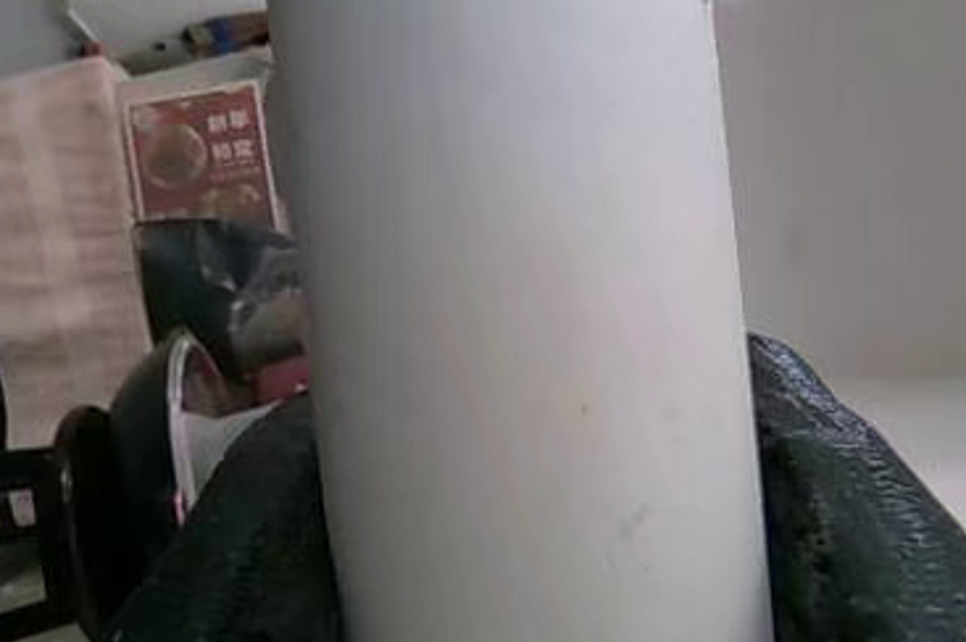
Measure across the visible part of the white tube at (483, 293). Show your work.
Actual size ≈ 2.7 cm
Edge pixels: (315, 313), (736, 265)
Size in pixels = √((736 − 315)² + (313 − 265)²) = 424 px
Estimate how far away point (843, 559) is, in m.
0.062
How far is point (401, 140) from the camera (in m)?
0.063
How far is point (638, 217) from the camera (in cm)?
6.4
